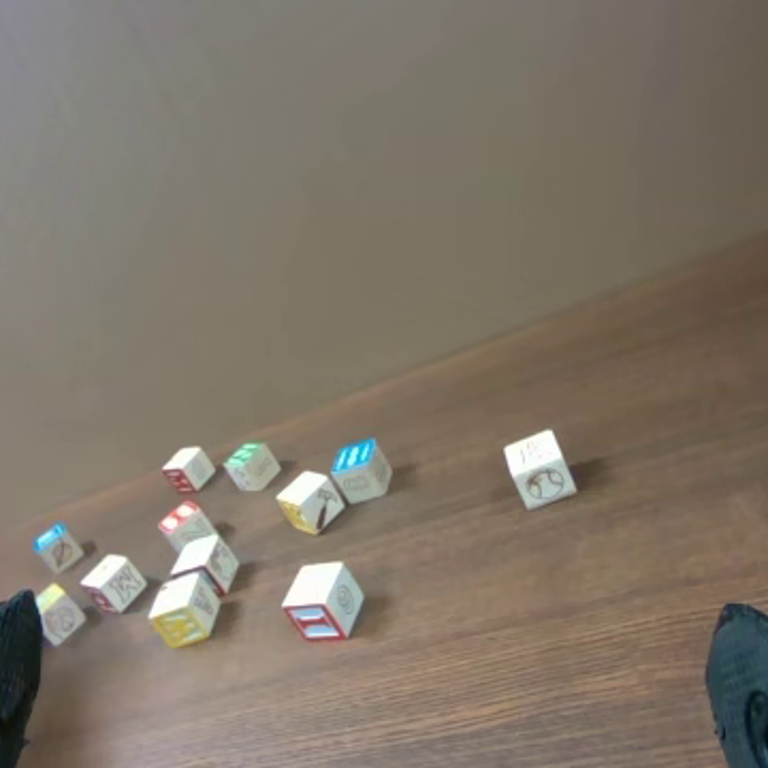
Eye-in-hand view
**Question:** In a horizontally flipped copy of this photo, which side would the yellow-faced cube seen at <184, 609> be on compared with the cream cube seen at <323, 604>, left or right?
**Answer:** right

**Question:** Reading the image from its top edge downward, does the yellow-faced cube seen at <184, 609> come after the shell-and-W cube seen at <361, 470>?
**Answer:** yes

**Question:** Would light from a torch held at the yellow-faced cube seen at <184, 609> have to travel right or left across the picture to reach the shell-and-W cube seen at <361, 470>?
**Answer:** right

